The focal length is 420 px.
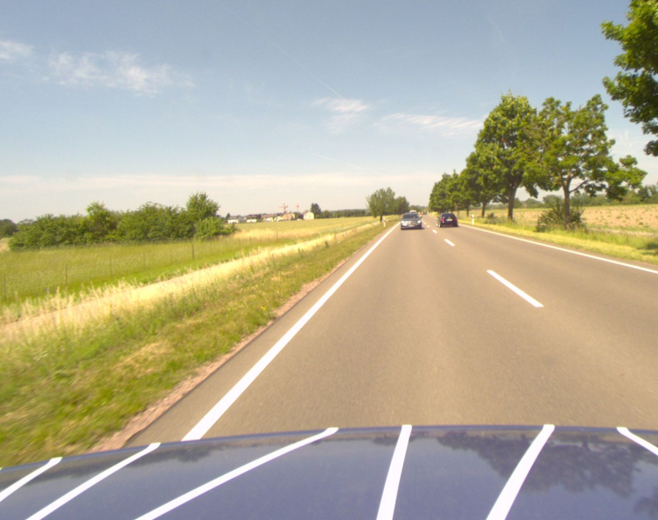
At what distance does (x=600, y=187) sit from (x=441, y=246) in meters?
11.7

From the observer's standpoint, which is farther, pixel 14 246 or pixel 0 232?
pixel 0 232

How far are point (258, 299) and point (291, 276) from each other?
9.12 feet

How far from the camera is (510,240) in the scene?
20221 millimetres

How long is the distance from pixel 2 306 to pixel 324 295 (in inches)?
547

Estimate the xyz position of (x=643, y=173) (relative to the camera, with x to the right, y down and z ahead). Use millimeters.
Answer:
(17898, -4794, 20637)

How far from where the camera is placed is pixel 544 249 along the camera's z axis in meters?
15.2

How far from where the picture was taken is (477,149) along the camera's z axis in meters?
36.2

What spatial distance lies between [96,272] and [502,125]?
31.7m

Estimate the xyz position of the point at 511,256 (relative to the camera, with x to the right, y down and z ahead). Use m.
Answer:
(6.32, -0.07, 13.54)

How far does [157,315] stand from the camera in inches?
324

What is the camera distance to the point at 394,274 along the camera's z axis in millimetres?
11181

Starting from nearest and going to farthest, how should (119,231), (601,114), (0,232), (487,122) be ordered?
(601,114), (487,122), (119,231), (0,232)

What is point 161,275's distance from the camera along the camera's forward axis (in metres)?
23.0

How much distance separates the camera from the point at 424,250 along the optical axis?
17.2m

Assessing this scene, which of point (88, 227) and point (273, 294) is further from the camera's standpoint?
point (88, 227)

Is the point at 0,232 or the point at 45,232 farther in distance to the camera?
the point at 0,232

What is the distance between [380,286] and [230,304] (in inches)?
123

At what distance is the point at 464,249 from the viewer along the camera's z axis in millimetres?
16779

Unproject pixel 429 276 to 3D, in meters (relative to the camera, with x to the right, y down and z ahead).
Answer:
(2.62, 0.43, 10.46)

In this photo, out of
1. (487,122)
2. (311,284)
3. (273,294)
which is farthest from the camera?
(487,122)

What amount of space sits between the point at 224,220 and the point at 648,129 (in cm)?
4820

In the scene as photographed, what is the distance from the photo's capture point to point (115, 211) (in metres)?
56.9
